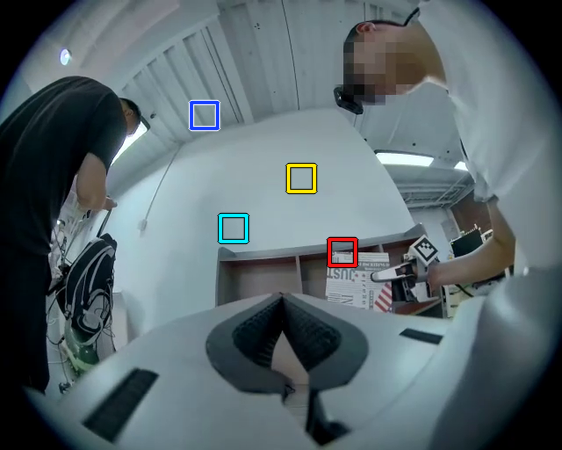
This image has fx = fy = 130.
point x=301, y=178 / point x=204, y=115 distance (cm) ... 156.1
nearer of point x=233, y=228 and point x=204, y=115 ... point x=233, y=228
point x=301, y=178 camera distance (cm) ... 78.8
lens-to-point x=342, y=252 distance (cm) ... 34.1
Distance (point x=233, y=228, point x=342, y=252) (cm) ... 58.1
